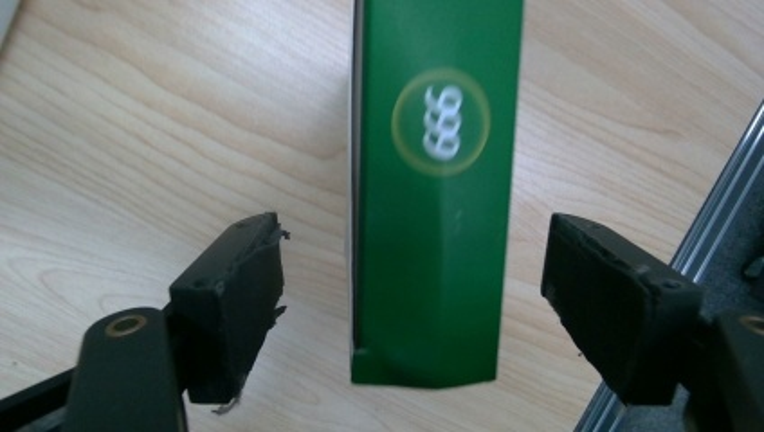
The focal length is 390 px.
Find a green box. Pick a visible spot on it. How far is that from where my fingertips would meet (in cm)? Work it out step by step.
Where the fingertips would meet: at (412, 238), depth ≈ 11.2 cm
Green box: at (436, 51), depth ≈ 6.2 cm
Ahead = object depth − fingertip depth = 6.2 − 11.2 = -5.0 cm
Right of the fingertips ≈ 0.0 cm
Down from the fingertips ≈ -3.3 cm
Straight-line distance = √(ahead² + right² + down²) = √((-5.0)² + 0.0² + (-3.3)²) = 6.0 cm
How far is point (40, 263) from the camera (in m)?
0.192
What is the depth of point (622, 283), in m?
0.071
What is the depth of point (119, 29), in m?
0.184
